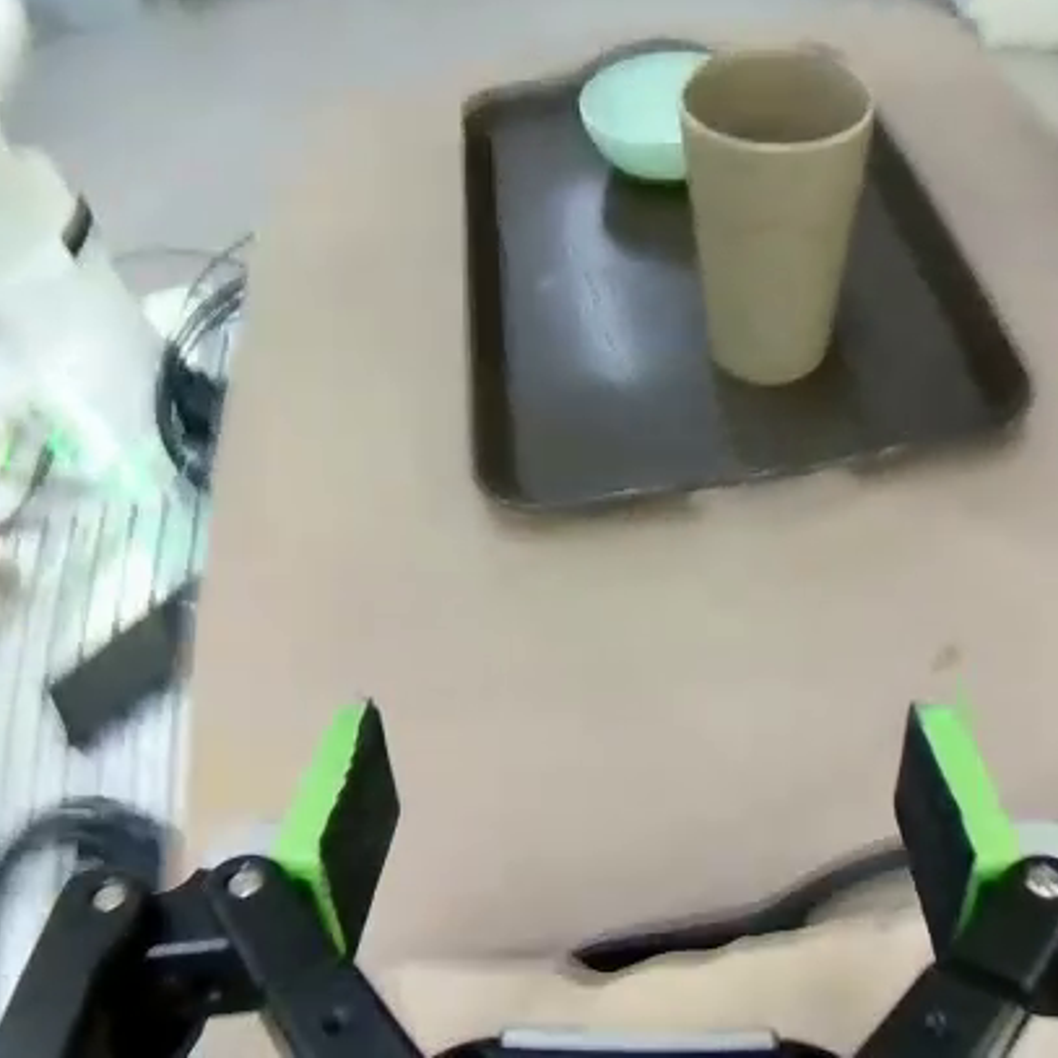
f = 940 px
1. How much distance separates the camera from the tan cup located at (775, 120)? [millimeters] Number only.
439
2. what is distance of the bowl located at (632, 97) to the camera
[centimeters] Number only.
59.9
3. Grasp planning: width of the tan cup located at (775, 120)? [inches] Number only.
2.8
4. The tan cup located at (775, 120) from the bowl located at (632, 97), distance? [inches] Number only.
7.5
